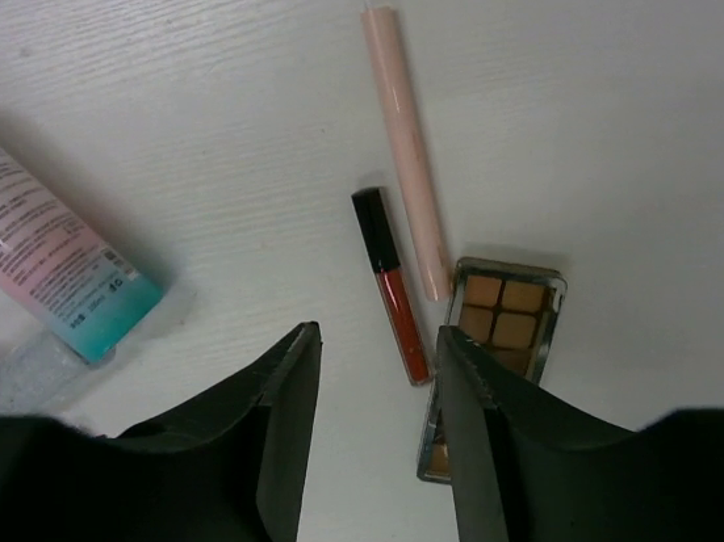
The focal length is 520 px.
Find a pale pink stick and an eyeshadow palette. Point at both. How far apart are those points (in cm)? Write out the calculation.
Pale pink stick: pixel (379, 21), depth: about 20.8 cm
Eyeshadow palette: pixel (505, 305), depth: about 24.7 cm
Difference across the image: about 13.2 cm
Depth difference = 24.7 - 20.8 = 3.9 cm
Total distance = sqrt(difference across the image^2 + depth difference^2) = sqrt(13.2^2 + 3.9^2) = 13.8 cm
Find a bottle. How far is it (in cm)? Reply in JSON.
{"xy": [22, 239], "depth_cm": 21.2}
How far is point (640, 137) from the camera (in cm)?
22.2
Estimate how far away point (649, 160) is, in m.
0.225
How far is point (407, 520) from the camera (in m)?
0.305
